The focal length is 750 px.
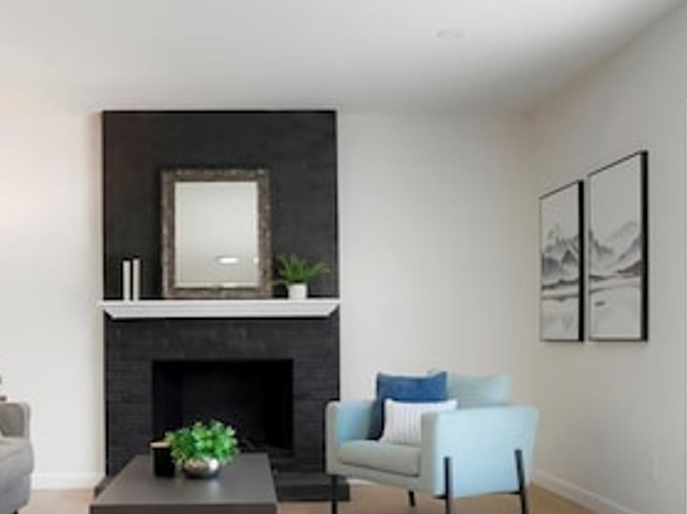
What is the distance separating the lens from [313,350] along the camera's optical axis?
5187mm

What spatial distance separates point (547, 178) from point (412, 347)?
1474 millimetres

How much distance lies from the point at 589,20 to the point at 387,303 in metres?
2.25

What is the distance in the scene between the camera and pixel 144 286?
16.5 ft

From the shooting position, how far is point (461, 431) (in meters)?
3.81

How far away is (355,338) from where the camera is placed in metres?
5.39

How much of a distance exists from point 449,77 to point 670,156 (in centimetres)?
139

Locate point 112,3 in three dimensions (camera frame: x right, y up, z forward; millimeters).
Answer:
(-1083, 1160, 3486)

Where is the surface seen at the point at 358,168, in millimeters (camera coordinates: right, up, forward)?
(75, 616, 5529)

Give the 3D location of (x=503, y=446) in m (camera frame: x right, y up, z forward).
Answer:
(0.83, -1.01, 3.99)

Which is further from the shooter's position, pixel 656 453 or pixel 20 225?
pixel 20 225

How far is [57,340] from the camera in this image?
498cm

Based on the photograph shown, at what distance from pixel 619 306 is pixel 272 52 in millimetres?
2359

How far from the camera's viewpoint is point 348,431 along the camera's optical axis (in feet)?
14.1

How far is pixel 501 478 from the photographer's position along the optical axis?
3954 mm

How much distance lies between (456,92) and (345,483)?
2.63 meters

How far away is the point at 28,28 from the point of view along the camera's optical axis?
3.69 meters

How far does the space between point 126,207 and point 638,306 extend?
3227 millimetres

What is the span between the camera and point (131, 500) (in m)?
2.53

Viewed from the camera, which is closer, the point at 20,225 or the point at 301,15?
the point at 301,15

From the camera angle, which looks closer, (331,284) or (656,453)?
(656,453)
